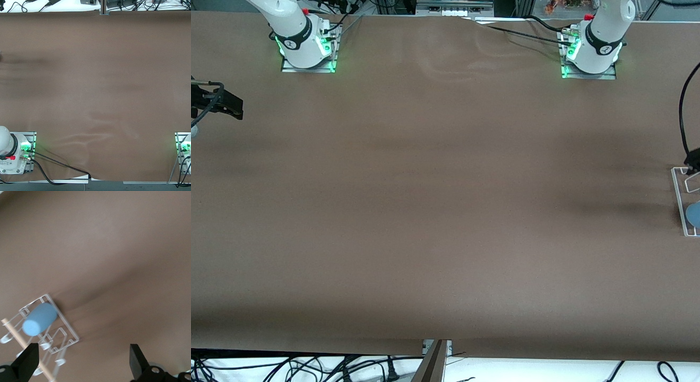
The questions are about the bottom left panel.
Looking at the picture, what's the actual width of the cup at (40, 319), in cm? No need to be exact. Format: JSON Answer: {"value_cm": 7}
